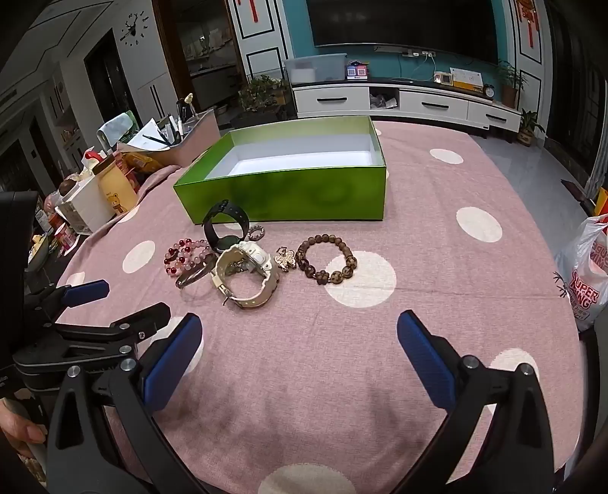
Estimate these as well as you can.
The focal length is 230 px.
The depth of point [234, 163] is 445 millimeters.
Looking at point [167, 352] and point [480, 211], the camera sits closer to point [167, 352].
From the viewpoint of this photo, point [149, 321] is 124 millimeters away.
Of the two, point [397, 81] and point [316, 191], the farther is point [397, 81].
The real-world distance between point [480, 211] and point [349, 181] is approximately 203 millimeters.
